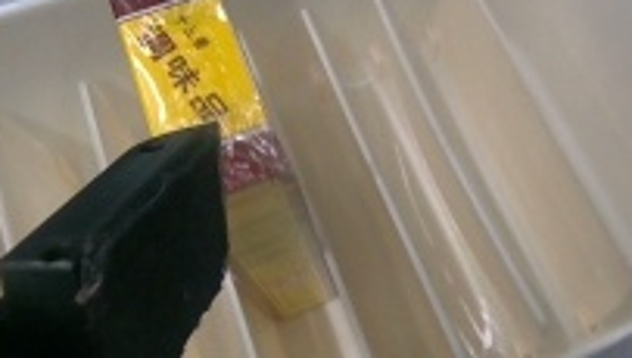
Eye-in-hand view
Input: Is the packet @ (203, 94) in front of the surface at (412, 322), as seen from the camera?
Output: Yes
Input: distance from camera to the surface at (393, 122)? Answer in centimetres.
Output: 26.0 cm
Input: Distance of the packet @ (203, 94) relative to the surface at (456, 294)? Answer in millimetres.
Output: 136 mm
